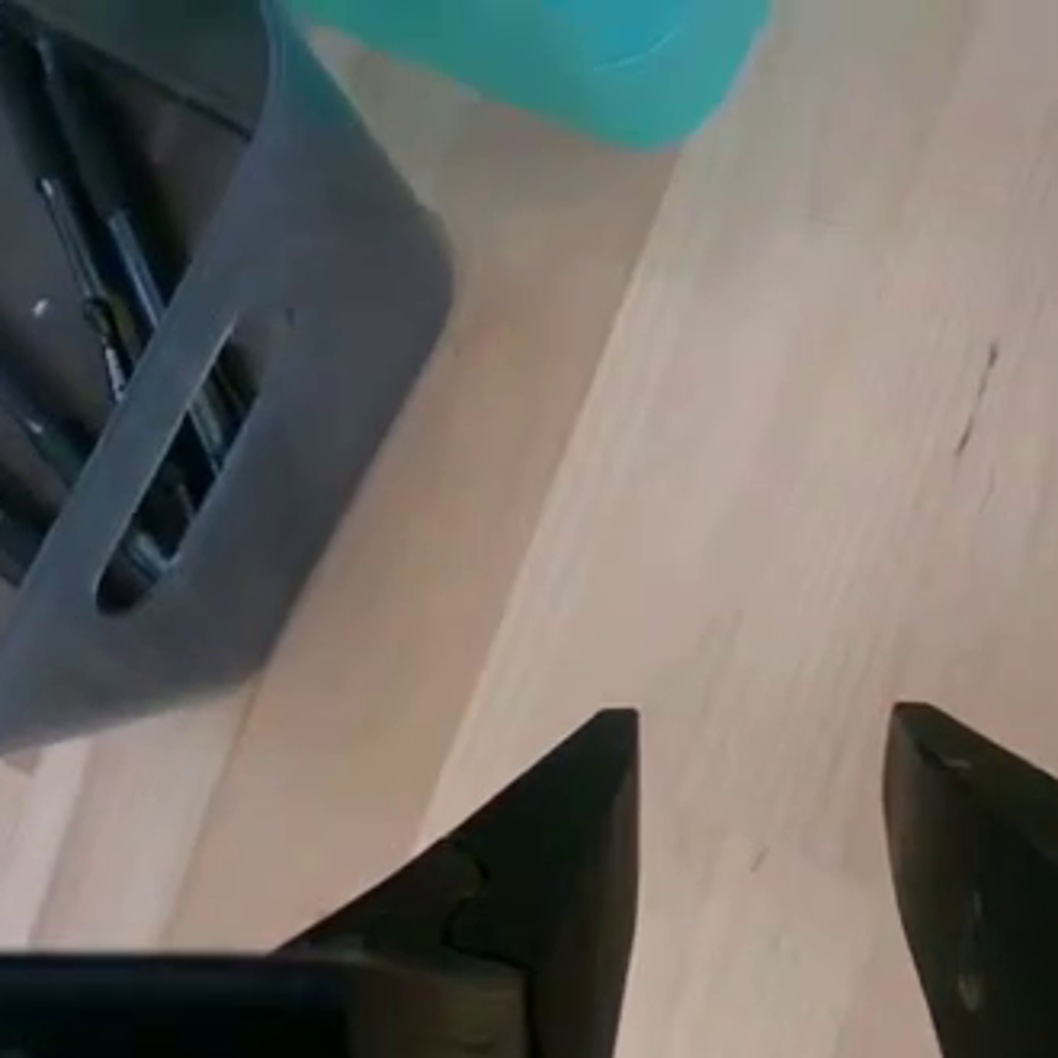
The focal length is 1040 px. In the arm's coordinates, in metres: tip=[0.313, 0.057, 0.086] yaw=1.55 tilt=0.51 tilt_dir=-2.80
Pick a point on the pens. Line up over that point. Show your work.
Pens: at (72, 193)
Spot straight below the gripper: (803, 745)
Offset right in the image ≈ -0.157 m
Offset up in the image ≈ 0.123 m
Image right, in the arm's axes = (cos(yaw), sin(yaw)) = (cos(1.55), sin(1.55)) = (0.021, 1.000)
Image up, in the arm's axes = (-sin(yaw), cos(yaw)) = (-1.000, 0.021)
Move = offset right · image right + offset up · image up = -0.157 · (0.021, 1.000) + 0.123 · (-1.000, 0.021) = (-0.126, -0.154) m
New position = tip + move = (0.313, 0.057) + (-0.126, -0.154) = (0.187, -0.097) m
Distance to move = √((-0.126)² + (-0.154)²) = 0.199 m
Lined up before the move (within 0.02 m)? 0.199 ≥ 0.02, so no
